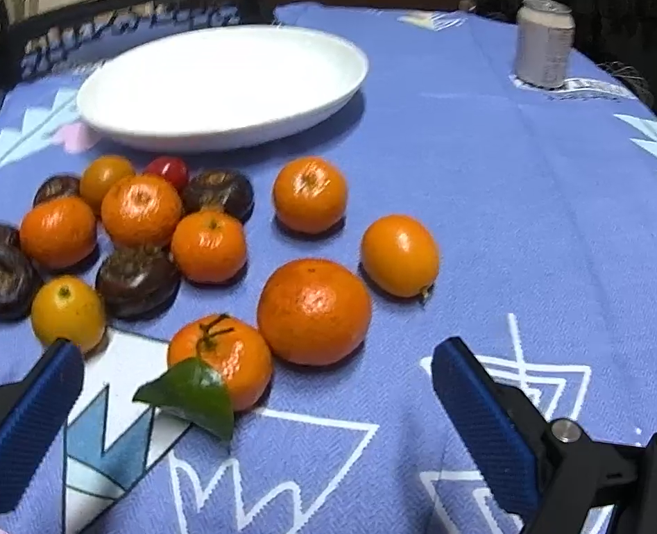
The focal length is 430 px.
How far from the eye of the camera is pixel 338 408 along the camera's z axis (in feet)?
0.543

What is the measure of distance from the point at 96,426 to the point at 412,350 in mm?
139

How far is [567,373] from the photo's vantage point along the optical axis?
172 millimetres

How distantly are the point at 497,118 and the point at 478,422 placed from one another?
1.050 ft

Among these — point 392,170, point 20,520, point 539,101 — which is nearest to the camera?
point 20,520

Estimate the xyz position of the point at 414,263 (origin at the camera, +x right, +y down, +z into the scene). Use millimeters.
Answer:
(39, -1, 190)

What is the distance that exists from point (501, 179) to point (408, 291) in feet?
0.445

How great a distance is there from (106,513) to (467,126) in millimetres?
349

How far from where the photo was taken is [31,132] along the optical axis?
1.057 feet

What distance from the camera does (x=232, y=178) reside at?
235 millimetres

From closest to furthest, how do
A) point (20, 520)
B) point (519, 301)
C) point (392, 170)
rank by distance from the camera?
point (20, 520), point (519, 301), point (392, 170)

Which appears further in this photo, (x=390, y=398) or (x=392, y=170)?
(x=392, y=170)

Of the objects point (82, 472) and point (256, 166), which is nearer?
point (82, 472)

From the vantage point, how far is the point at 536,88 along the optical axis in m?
0.396

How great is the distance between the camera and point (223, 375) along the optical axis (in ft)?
0.469

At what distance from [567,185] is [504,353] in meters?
0.161

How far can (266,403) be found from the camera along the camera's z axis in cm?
16.6

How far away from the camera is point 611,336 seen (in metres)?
0.184

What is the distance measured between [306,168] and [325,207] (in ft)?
0.076

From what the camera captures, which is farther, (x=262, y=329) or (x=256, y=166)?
(x=256, y=166)

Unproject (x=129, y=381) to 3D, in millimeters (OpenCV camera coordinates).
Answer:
(-84, 52, 167)

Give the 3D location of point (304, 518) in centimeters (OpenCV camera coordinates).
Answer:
(-0.5, 8.9, 13.2)

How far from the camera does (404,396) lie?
0.169 m
